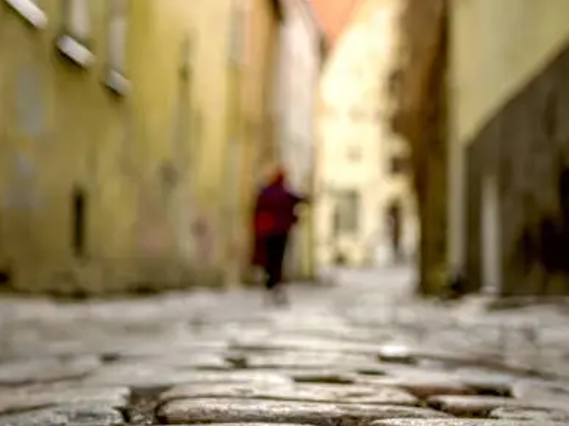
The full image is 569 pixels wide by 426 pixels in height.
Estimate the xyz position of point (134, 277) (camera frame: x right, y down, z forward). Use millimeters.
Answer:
(-1501, 644, 11257)

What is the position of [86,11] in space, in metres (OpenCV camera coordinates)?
(-1.65, -1.68, 9.46)

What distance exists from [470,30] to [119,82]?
4993mm

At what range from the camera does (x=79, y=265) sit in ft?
29.9

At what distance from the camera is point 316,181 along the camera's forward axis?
31794mm

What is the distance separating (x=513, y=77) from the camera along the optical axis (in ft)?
33.9

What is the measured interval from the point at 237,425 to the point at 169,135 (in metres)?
11.4

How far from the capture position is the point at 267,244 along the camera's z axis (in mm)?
10947

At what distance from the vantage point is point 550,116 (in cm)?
827

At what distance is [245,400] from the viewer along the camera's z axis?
257cm

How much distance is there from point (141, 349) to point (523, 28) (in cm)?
651

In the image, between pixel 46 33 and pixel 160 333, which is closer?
pixel 160 333

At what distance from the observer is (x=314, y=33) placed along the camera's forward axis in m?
31.1

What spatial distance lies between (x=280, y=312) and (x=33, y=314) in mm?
2608

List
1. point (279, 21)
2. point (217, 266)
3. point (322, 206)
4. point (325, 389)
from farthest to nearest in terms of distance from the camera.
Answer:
point (322, 206), point (279, 21), point (217, 266), point (325, 389)

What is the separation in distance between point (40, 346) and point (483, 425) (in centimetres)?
281

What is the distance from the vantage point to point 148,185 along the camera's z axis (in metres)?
12.0

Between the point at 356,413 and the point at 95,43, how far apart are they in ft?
25.5

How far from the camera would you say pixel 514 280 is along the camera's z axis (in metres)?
9.48

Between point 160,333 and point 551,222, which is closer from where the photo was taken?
point 160,333

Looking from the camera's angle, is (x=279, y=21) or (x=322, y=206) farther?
(x=322, y=206)

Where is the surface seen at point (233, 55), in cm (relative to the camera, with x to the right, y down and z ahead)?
(-85, -262, 1884)

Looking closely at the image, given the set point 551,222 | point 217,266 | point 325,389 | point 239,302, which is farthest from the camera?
point 217,266
